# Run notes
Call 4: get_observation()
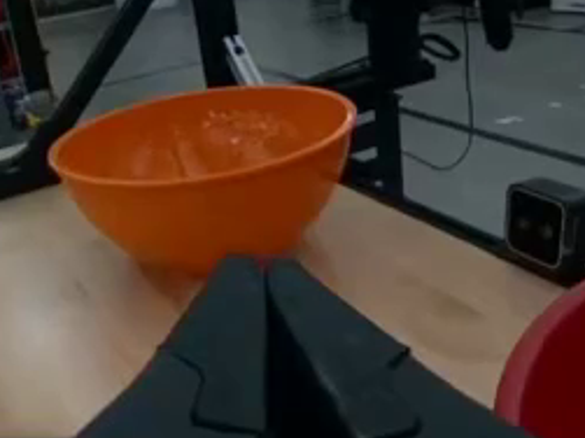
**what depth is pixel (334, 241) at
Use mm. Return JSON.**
{"value_mm": 582}

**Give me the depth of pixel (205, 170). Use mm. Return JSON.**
{"value_mm": 621}

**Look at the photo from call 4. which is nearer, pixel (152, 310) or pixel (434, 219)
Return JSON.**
{"value": "pixel (152, 310)"}

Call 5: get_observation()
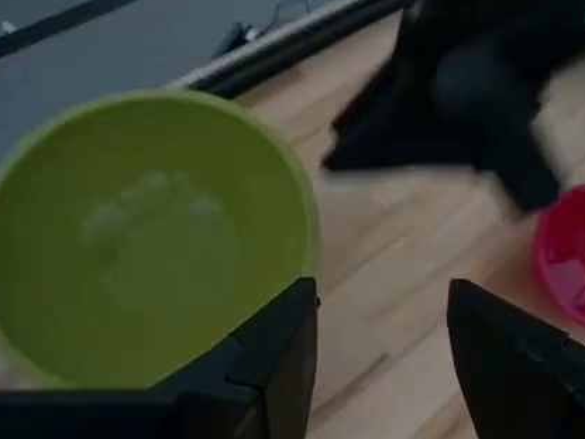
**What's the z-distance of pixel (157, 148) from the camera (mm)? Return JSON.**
{"value_mm": 336}

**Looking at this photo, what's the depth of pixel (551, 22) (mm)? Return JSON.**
{"value_mm": 170}

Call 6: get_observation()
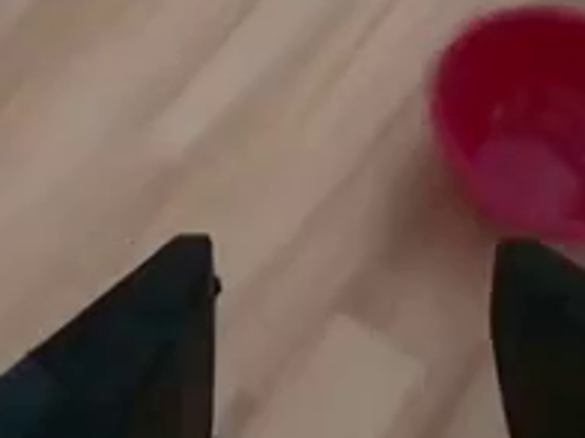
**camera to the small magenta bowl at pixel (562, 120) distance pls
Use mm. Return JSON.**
{"value_mm": 455}

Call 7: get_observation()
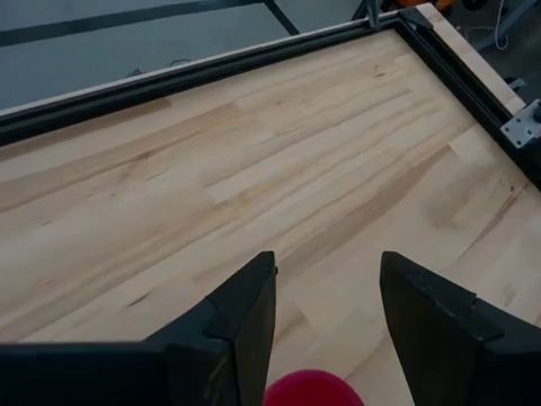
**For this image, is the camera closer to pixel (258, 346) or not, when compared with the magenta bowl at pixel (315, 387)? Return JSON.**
{"value": true}

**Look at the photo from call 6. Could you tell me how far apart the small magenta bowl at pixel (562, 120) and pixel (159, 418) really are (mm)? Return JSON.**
{"value_mm": 411}

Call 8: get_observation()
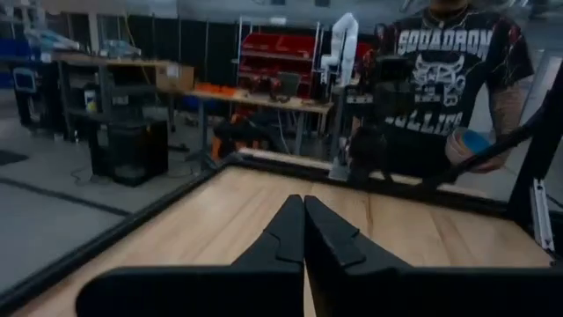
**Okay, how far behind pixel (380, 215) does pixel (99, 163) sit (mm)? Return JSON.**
{"value_mm": 2034}

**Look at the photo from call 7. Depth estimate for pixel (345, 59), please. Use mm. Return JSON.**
{"value_mm": 622}

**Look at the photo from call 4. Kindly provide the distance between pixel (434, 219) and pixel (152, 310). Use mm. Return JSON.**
{"value_mm": 230}

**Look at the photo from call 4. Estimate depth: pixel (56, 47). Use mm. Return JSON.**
{"value_mm": 4580}

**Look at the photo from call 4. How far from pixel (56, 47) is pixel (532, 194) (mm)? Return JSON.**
{"value_mm": 4539}

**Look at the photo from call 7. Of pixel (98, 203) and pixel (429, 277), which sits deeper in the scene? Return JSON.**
{"value": "pixel (98, 203)"}

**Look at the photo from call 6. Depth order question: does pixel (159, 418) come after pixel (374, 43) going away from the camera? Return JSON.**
{"value": false}

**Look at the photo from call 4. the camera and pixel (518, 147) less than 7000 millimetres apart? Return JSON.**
{"value": true}

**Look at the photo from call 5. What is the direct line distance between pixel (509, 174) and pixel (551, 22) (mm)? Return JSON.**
{"value_mm": 71}

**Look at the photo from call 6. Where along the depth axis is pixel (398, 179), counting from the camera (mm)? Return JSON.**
{"value_mm": 455}

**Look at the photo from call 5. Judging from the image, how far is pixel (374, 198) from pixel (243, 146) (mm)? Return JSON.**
{"value_mm": 121}

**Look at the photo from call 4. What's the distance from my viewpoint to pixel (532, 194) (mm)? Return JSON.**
{"value_mm": 480}

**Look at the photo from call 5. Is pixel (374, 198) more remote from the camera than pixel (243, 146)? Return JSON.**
{"value": true}

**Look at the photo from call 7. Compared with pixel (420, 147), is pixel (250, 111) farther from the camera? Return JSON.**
{"value": false}

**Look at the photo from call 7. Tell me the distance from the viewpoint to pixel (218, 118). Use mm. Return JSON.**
{"value_mm": 483}

